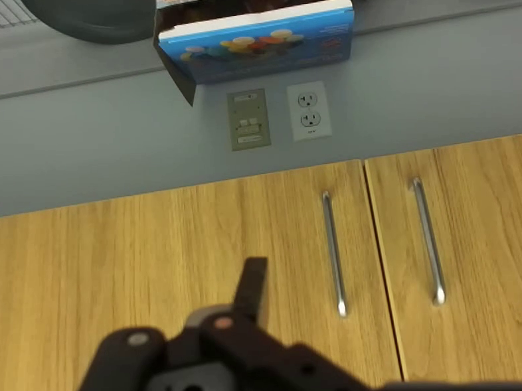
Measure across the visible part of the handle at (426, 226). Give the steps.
True size ≈ 11.0 cm
Edges: (418, 179), (440, 304)
Apparent size = √((440 - 418)² + (304 - 179)²) = 127 px
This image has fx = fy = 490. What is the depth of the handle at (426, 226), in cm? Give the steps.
Distance from the camera = focal length × true size / apparent size = 490 × 11.0 / 127 = 42.4 cm
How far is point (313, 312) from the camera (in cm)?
41.5
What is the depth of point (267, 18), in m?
0.666
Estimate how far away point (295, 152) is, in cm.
84.0
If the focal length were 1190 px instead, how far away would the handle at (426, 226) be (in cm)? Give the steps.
Distance from the camera = focal length × true size / apparent size = 1190 × 11.0 / 127 = 103.1 cm
